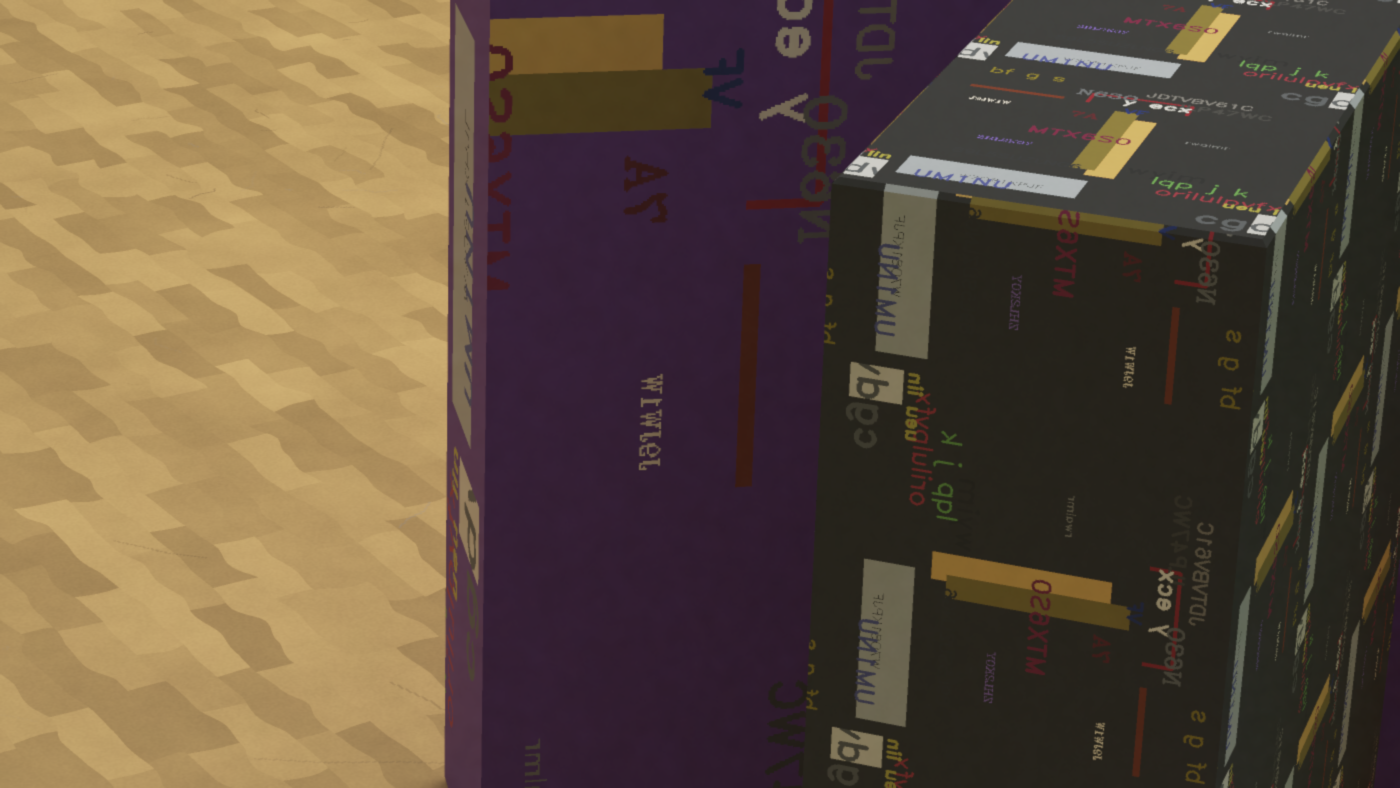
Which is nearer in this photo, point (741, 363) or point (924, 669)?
point (924, 669)

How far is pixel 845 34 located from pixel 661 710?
0.140 meters

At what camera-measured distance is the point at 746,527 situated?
29.13 inches

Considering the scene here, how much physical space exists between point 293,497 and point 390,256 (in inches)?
6.52

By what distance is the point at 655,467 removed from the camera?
0.731 meters

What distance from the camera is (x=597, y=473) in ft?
2.391

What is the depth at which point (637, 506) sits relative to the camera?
73.3 centimetres

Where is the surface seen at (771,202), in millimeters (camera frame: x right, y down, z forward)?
(13, -36, 715)

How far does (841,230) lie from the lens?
0.504m

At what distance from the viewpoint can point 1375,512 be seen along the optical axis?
63.0cm

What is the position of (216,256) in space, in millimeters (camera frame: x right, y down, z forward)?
(-136, -39, 1080)

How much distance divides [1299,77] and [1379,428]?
0.296ft

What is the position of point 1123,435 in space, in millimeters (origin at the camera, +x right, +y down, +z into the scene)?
(55, 5, 501)

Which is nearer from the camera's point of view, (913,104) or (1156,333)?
(1156,333)

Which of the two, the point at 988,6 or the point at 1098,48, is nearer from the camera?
the point at 1098,48

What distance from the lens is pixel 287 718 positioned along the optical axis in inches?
32.54

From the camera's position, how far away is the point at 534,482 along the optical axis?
0.727m

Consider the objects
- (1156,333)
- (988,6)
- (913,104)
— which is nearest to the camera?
(1156,333)

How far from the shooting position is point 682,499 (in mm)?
735

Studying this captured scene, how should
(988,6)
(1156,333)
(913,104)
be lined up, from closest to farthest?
(1156,333), (913,104), (988,6)

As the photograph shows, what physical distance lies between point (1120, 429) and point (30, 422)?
1.700ft

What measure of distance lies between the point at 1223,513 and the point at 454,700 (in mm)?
309

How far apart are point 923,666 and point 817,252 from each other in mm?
207
